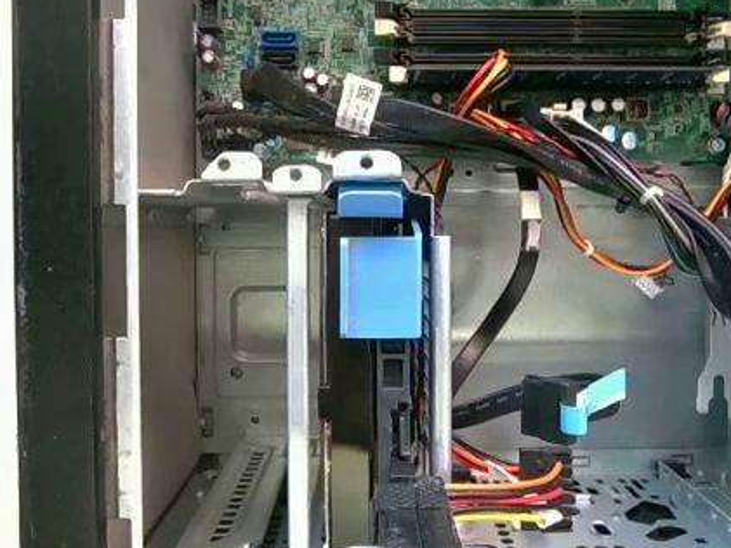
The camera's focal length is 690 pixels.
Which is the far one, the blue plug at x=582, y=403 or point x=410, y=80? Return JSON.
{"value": "point x=410, y=80"}
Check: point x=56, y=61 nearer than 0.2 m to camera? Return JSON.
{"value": true}
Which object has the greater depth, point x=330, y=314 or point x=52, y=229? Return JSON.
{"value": "point x=330, y=314"}
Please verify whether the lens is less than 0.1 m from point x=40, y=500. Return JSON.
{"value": false}
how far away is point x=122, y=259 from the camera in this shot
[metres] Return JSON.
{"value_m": 0.165}
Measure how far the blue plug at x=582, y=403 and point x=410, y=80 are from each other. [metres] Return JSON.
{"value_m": 0.186}
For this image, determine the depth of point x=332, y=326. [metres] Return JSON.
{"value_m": 0.181}
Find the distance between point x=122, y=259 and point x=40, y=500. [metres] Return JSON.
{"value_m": 0.059}
